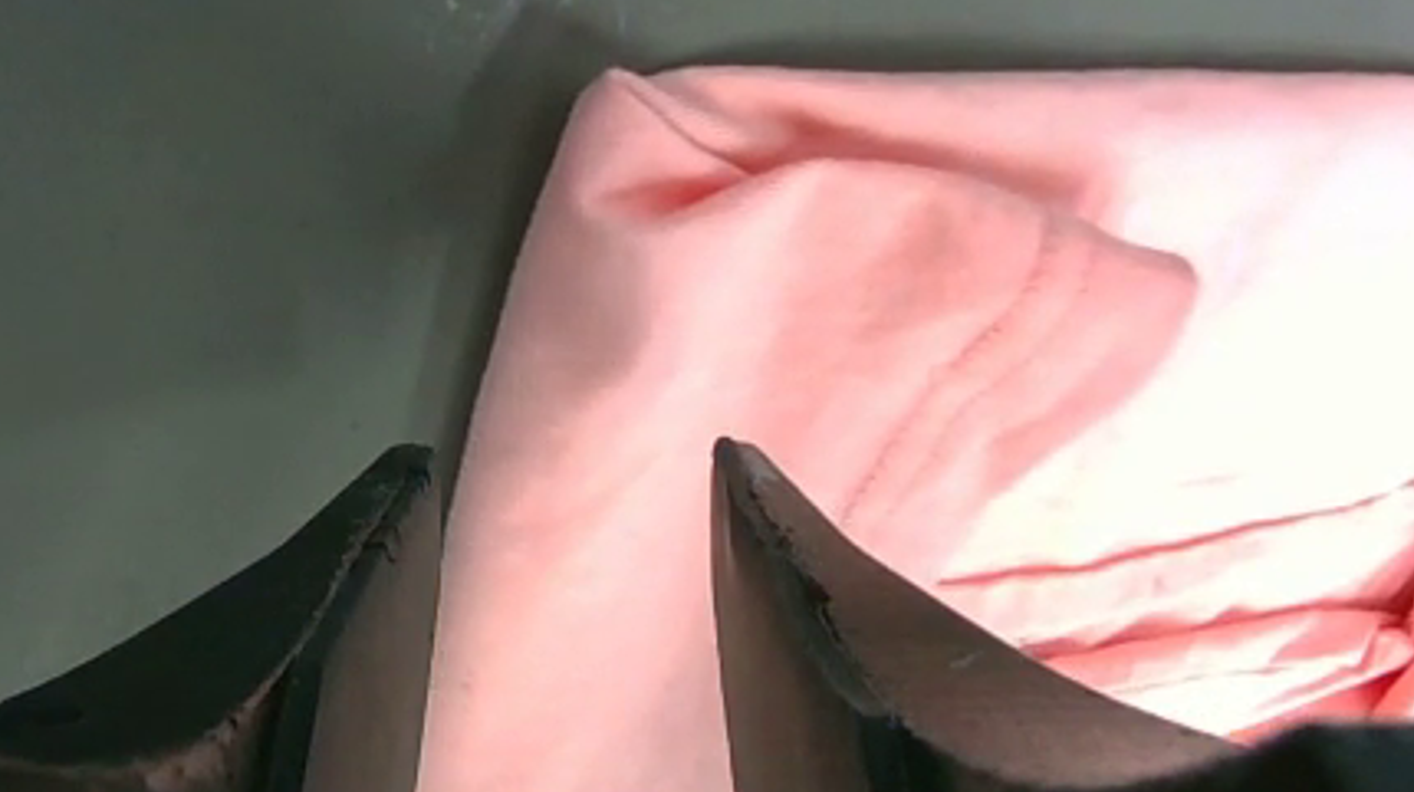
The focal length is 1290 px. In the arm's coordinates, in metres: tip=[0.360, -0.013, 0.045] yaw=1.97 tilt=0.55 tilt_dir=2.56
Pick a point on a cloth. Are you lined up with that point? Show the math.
Cloth: at (1198, 372)
Spot straight below the gripper: (530, 423)
Offset right in the picture ≈ 0.138 m
Offset up in the picture ≈ -0.042 m (measured in the arm's xy plane; from this camera angle, the point appears above the landing spot)
Picture right, in the arm's axes = (cos(yaw), sin(yaw)) = (cos(1.97), sin(1.97)) = (-0.389, 0.921)
Picture up, in the arm's axes = (-sin(yaw), cos(yaw)) = (-0.921, -0.389)
Move = offset right * picture right + offset up * picture up = 0.138 * (-0.389, 0.921) + (-0.042) * (-0.921, -0.389) = (-0.015, 0.143) m
New position = tip + move = (0.360, -0.013) + (-0.015, 0.143) = (0.345, 0.130) m
Length of the move = sqrt((-0.015)^2 + 0.143^2) = 0.144 m
Lined up (within 0.02 m)? 0.144 >= 0.02, so no
